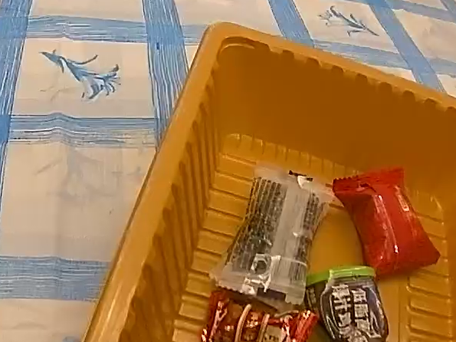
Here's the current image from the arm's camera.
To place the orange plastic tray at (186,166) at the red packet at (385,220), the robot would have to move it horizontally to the right in the image.
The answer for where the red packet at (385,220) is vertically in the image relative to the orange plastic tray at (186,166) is down.
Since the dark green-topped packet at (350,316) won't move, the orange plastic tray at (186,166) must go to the right in the image to meet it.
